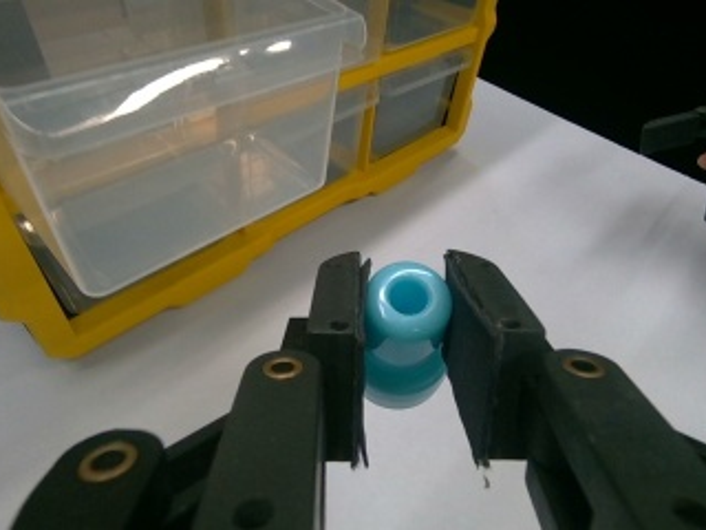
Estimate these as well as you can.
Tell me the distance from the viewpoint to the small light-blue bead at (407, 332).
About 8.9 cm
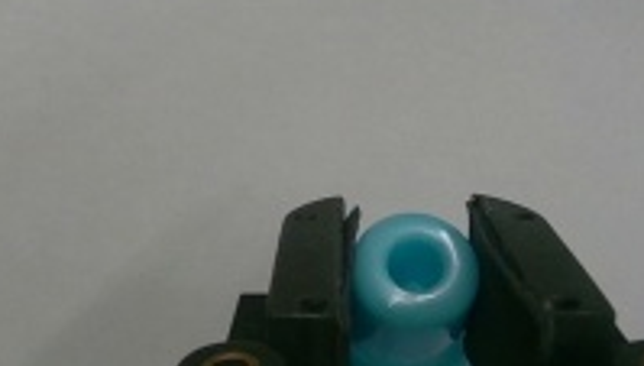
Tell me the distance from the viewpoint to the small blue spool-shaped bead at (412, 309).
About 8.5 cm
